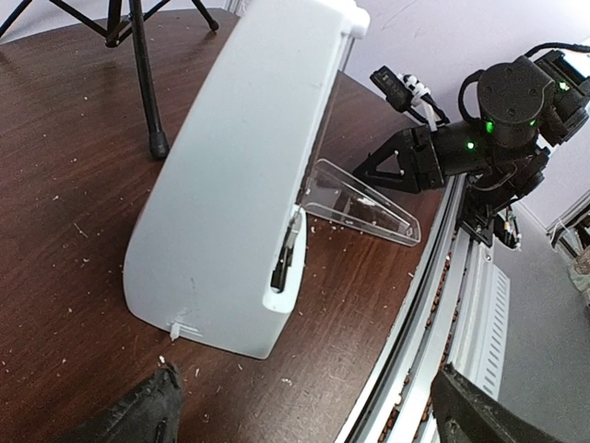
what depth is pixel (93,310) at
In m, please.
0.168

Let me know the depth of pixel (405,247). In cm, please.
33.0

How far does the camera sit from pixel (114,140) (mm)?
261

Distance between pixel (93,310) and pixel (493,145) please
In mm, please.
359

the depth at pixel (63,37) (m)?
0.343

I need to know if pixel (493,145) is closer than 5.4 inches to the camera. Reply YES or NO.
NO

